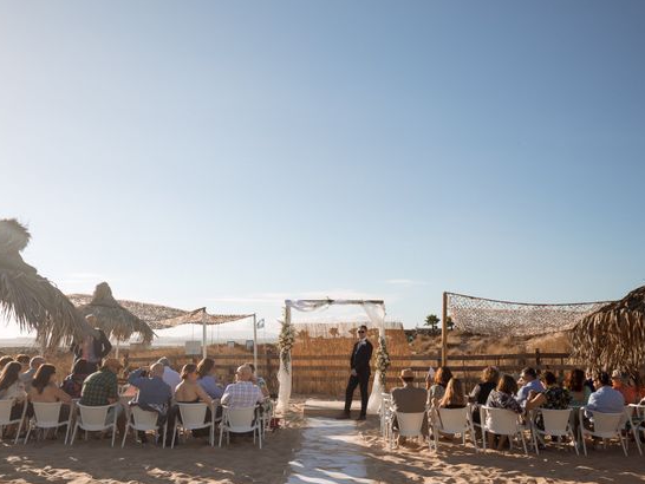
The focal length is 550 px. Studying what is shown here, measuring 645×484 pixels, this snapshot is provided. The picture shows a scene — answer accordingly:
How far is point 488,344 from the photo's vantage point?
30.9 m

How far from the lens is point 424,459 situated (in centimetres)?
696

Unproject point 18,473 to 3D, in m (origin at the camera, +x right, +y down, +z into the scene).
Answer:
(-3.29, 2.51, 5.93)

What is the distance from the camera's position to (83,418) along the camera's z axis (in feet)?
24.6

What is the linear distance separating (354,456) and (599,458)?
3058 mm

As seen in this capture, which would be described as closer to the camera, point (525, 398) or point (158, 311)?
point (525, 398)

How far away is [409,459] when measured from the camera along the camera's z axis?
6978mm

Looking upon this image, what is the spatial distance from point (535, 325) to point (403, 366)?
13.3 feet

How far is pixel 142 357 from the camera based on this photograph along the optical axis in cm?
1759

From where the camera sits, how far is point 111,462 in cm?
656

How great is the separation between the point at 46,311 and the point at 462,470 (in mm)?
4871

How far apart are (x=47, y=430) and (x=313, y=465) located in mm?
4104

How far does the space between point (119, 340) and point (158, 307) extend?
1.61m

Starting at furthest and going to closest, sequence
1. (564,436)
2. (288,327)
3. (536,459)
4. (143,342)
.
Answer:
(143,342)
(288,327)
(564,436)
(536,459)

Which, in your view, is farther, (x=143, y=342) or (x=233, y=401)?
(x=143, y=342)

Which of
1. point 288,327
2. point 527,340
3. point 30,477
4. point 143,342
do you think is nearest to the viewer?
point 30,477

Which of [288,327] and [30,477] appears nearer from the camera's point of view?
[30,477]

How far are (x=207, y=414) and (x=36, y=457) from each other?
7.13 feet

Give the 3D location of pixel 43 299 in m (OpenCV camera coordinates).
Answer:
(-2.85, 0.59, 5.60)

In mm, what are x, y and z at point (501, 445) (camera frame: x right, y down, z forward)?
(2406, 2745, 7529)

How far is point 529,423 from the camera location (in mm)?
7494

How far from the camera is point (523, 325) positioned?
493 inches

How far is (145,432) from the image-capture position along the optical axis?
8.32 m
